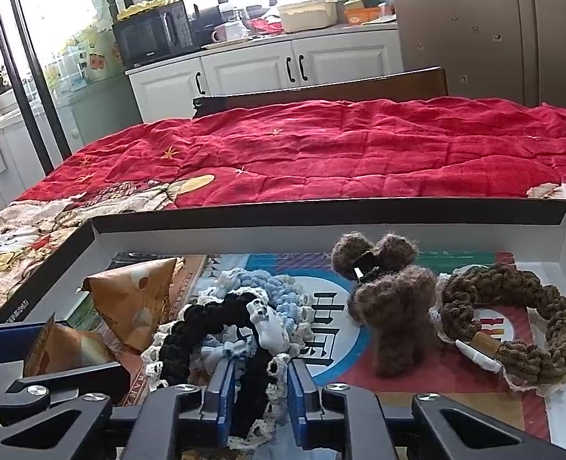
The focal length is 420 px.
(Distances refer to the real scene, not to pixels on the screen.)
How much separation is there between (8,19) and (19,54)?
7.31 inches

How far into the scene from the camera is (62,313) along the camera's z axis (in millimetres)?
244

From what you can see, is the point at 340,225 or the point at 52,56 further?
the point at 52,56

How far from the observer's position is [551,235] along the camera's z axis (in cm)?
20.0

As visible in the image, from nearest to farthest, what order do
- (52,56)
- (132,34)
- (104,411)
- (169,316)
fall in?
(104,411) → (169,316) → (52,56) → (132,34)

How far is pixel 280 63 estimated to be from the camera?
5.612 ft

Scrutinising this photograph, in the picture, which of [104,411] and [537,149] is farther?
[537,149]

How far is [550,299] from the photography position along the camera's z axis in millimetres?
165

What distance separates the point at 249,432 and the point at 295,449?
19mm

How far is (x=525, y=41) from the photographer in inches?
40.31

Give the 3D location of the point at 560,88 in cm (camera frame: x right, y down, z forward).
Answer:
(87.4, -46.4, 104.2)

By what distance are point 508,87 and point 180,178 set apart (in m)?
1.138

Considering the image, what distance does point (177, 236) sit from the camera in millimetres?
271

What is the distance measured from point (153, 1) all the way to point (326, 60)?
0.932 meters

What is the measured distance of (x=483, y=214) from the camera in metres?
0.214

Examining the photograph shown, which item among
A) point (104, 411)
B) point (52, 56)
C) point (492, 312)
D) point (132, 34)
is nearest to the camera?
point (104, 411)

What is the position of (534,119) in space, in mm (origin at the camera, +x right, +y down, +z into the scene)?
(291, -134, 407)

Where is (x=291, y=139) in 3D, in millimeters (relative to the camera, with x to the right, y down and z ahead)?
(9, -98, 444)

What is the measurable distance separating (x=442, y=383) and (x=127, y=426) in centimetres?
13.0

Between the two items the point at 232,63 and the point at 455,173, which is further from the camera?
the point at 232,63

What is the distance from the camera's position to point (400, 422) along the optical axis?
8.0 cm

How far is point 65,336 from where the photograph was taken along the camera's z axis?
0.516ft

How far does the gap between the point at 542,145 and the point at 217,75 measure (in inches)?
67.20
